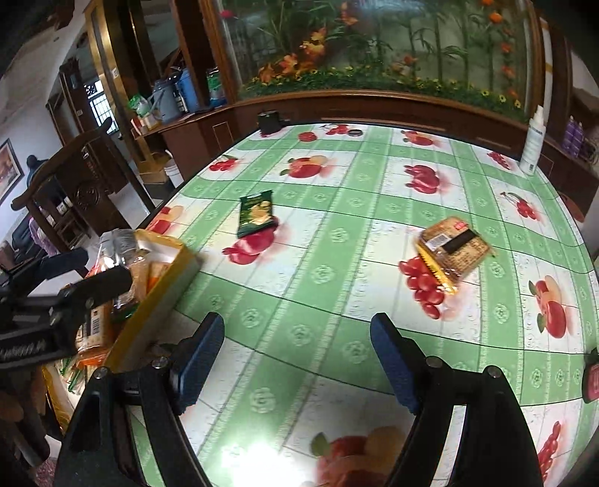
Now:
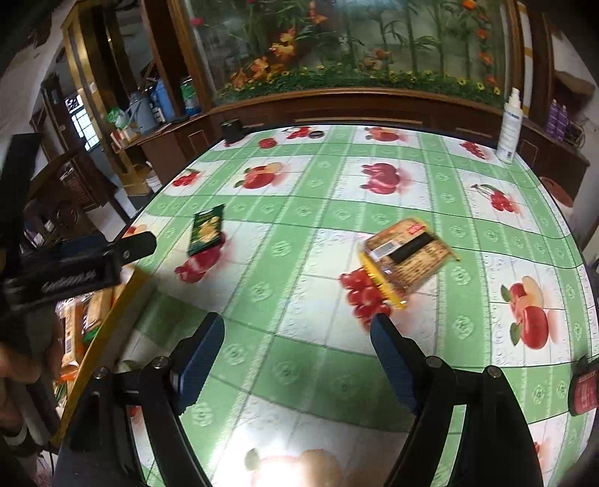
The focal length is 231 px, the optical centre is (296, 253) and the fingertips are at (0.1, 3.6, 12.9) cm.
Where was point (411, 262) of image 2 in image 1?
[460, 254]
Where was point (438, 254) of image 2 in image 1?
[481, 249]
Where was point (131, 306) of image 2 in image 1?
[174, 286]
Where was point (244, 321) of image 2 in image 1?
[308, 303]
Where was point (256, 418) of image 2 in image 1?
[324, 400]
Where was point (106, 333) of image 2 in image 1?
[144, 314]
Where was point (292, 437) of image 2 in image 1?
[361, 417]
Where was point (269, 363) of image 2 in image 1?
[337, 343]
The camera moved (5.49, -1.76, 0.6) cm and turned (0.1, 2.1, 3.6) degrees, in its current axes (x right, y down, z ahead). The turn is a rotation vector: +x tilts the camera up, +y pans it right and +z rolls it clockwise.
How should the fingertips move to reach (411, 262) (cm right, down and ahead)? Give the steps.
Match in image 1: (460, 254)
Lens distortion: too large to triangulate
Depth ≈ 19.1 cm
Right of the camera ≈ 10.3 cm
Down from the camera ≈ 0.9 cm
From the fingertips = (right, down, depth) − fingertips = (10.3, 0.9, 19.1) − (0.1, 3.6, 12.9) = (10.2, -2.7, 6.2) cm
If I closed now, would that point be between the fingertips? no
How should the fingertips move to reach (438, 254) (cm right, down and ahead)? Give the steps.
Match in image 1: (481, 249)
Lens distortion: too large to triangulate
Depth ≈ 19.0 cm
Right of the camera ≈ 13.5 cm
Down from the camera ≈ 0.2 cm
From the fingertips = (right, down, depth) − fingertips = (13.5, 0.2, 19.0) − (0.1, 3.6, 12.9) = (13.4, -3.4, 6.1) cm
If I closed now, would that point be between the fingertips? no
